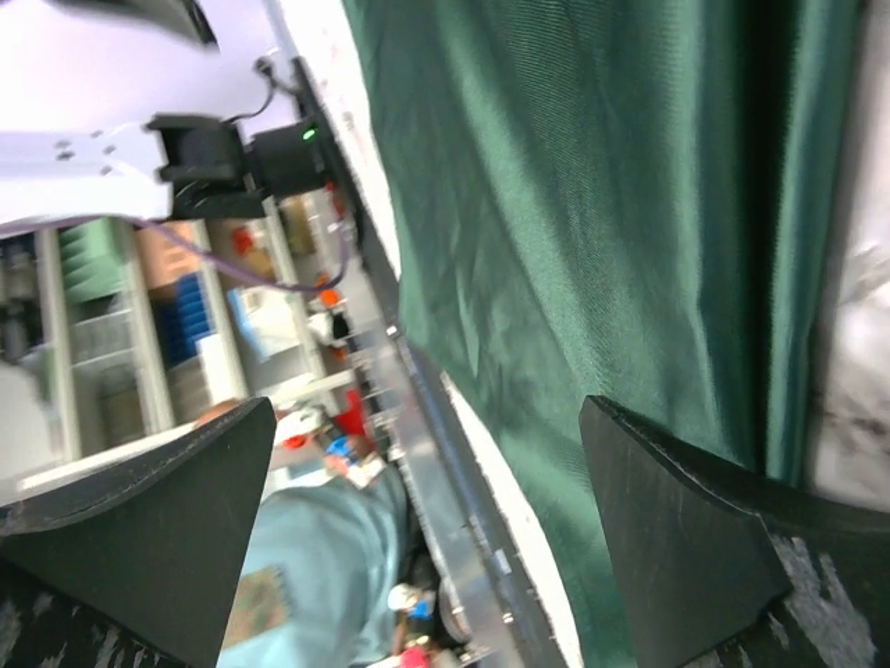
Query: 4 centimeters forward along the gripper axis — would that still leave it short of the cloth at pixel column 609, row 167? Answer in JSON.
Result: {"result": false}
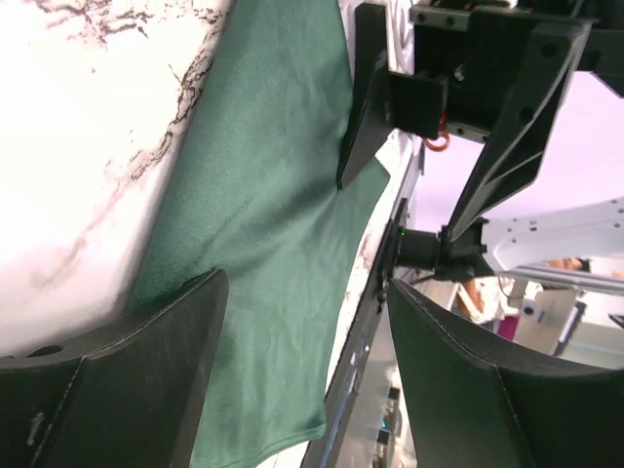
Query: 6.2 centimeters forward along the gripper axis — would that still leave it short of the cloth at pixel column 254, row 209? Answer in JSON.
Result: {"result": false}
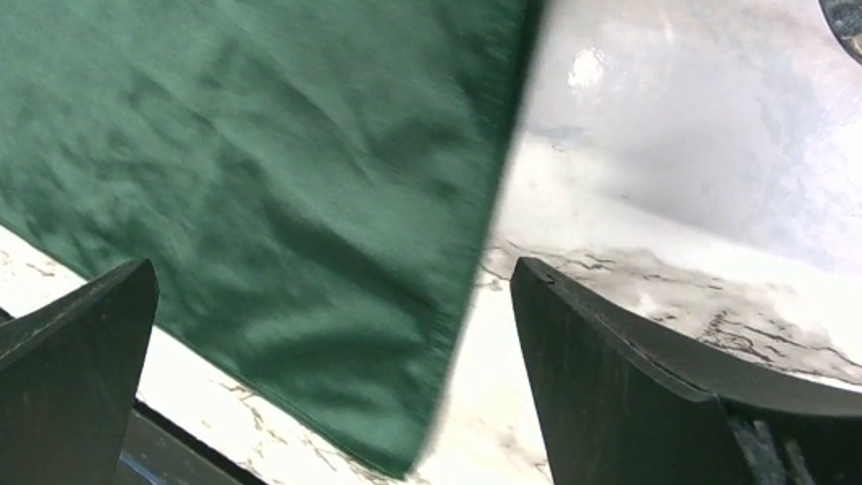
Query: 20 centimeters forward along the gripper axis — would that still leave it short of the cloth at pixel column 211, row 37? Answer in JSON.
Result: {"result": false}
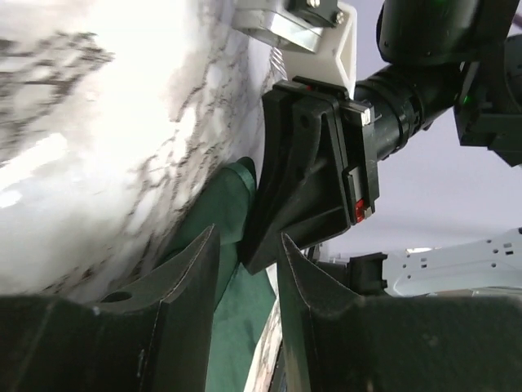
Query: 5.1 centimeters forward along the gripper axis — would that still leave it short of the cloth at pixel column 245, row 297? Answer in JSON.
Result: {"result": false}
